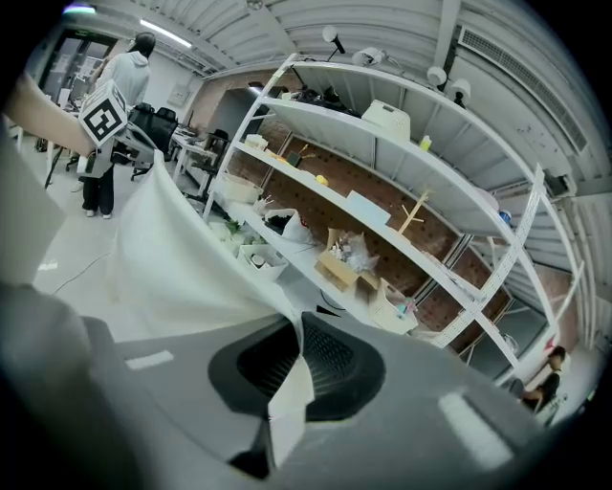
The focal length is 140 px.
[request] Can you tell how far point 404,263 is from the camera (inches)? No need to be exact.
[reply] 44 in
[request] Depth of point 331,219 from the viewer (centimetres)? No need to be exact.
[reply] 137 cm
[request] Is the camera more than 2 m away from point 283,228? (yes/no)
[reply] No
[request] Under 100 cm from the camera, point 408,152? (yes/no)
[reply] Yes
